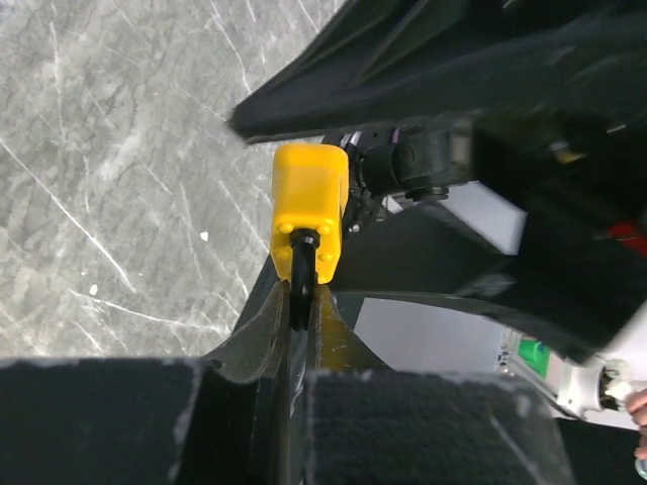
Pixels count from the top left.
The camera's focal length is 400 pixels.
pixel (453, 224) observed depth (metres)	0.186
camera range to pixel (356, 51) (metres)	0.112
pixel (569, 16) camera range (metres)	0.085
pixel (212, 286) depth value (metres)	0.390
